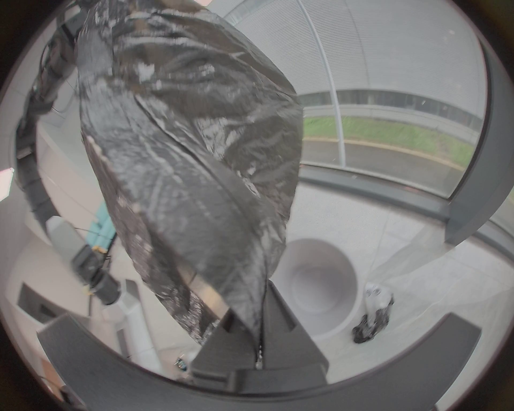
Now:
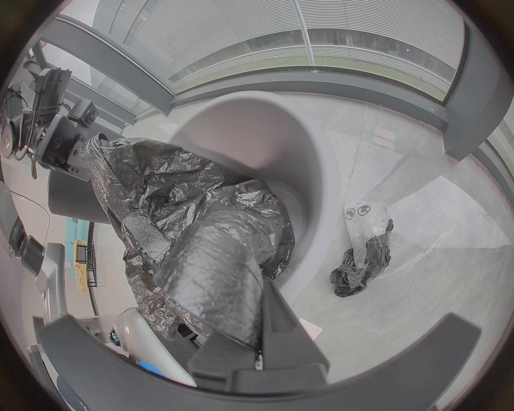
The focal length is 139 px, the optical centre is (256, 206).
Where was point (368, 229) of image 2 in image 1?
[377, 304]
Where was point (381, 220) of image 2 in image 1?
[386, 298]
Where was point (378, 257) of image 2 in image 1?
[381, 320]
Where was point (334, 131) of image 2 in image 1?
[364, 230]
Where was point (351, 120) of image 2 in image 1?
[377, 221]
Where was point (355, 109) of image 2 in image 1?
[381, 211]
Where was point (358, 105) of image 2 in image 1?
[383, 207]
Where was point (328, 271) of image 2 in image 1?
[351, 328]
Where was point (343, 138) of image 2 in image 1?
[369, 236]
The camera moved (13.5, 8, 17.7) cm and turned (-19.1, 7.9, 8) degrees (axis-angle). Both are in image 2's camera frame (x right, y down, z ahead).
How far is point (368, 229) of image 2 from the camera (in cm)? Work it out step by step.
In image 1: (377, 304)
Lens distortion: too large to triangulate
Estimated depth: about 18.9 cm
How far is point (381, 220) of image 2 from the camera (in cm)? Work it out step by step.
In image 1: (386, 298)
Lens distortion: too large to triangulate
Estimated depth: about 17.8 cm
